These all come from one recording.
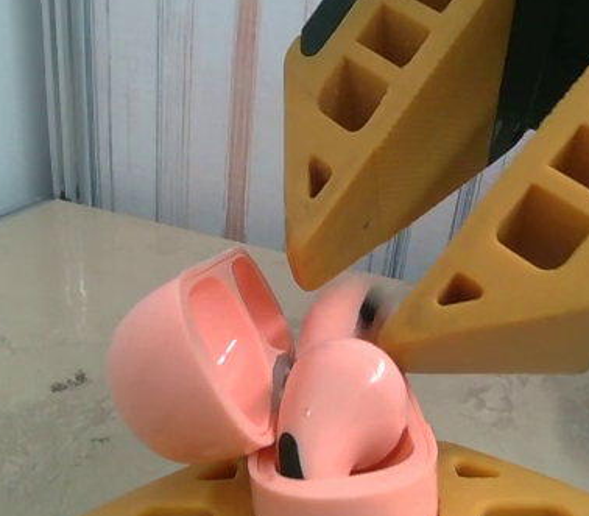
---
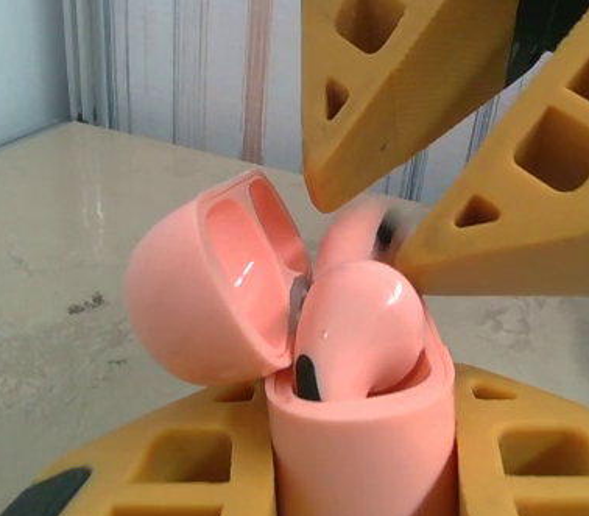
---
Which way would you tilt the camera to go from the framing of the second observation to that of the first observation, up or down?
Up.
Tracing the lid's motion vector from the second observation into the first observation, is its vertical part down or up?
Down.
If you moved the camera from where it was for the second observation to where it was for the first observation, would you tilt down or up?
Up.
